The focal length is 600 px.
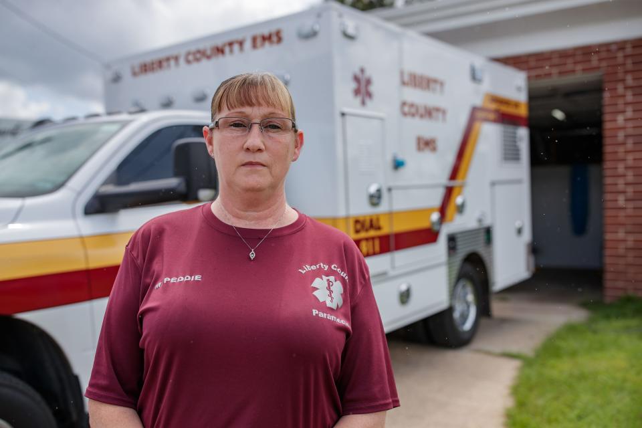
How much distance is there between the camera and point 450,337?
219 inches

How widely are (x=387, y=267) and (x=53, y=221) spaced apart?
241 centimetres

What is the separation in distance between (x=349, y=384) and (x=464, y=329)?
4586 millimetres

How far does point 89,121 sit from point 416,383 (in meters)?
3.04

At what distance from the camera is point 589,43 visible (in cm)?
732

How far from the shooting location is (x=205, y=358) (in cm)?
144

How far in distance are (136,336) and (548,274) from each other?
10.2 m

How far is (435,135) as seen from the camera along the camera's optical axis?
5.09m

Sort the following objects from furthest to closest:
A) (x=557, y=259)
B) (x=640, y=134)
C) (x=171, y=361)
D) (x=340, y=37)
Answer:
(x=557, y=259), (x=640, y=134), (x=340, y=37), (x=171, y=361)

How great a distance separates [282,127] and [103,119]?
2.44m

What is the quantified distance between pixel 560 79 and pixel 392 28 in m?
4.14

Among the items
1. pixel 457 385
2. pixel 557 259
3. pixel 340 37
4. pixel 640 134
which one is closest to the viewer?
pixel 340 37

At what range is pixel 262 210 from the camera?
158 cm

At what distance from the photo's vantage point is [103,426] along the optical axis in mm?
1512

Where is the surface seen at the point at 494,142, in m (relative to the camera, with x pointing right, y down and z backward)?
(1.76, -0.73, -6.12)

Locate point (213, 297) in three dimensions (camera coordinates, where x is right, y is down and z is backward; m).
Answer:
(-0.26, 0.20, -1.46)

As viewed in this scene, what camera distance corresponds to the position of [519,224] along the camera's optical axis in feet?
21.9

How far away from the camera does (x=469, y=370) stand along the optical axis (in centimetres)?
504

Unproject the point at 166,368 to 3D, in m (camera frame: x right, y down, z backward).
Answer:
(-0.38, 0.37, -1.46)

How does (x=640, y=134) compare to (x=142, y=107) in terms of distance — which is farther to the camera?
(x=640, y=134)

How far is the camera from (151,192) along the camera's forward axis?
2.98 m

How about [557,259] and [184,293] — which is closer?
[184,293]

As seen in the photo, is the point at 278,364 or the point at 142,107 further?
the point at 142,107
